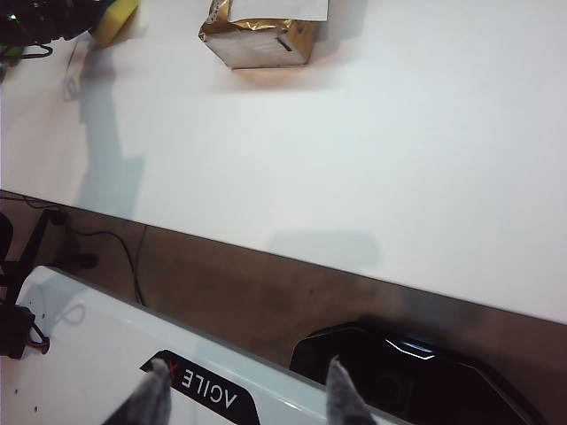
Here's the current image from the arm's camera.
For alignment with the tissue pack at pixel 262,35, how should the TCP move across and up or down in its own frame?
Move the gripper 2.0 cm to the left and 2.9 cm up.
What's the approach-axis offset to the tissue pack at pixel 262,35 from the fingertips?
Something like 30.9 cm.
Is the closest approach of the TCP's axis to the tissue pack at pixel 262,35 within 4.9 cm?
yep
